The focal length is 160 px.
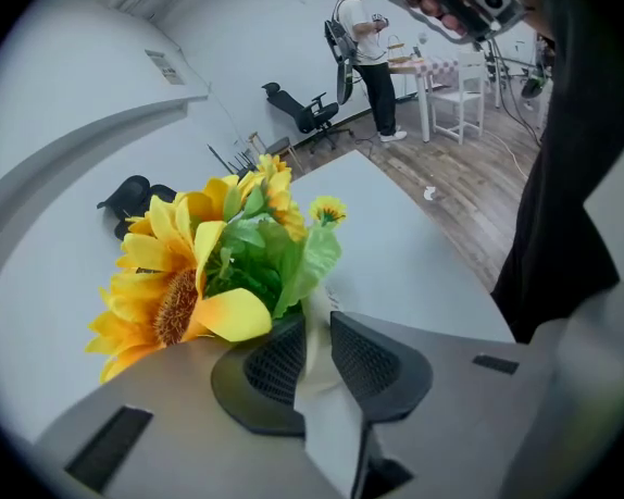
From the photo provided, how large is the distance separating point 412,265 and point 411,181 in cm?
124.4

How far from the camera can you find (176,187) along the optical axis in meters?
0.90

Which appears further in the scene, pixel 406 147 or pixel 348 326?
pixel 406 147

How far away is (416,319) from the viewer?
119 millimetres

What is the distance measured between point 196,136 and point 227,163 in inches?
17.63

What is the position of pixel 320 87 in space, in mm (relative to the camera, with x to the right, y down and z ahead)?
(91, -2156, 1599)

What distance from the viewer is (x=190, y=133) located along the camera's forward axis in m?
1.12

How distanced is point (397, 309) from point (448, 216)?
40.81 inches

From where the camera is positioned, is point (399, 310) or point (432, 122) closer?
point (399, 310)

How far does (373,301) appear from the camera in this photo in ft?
0.47

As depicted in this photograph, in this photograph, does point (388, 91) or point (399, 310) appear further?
point (388, 91)

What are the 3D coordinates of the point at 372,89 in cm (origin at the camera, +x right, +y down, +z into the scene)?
(56.2, -150.0, 107.9)

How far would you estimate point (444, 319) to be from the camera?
0.11 metres

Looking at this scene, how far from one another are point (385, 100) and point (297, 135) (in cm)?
134.9

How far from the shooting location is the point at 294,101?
1579mm

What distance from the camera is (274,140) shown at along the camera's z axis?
2.05 meters

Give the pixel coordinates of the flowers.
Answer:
(199, 272)

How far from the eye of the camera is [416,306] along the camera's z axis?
12.4cm
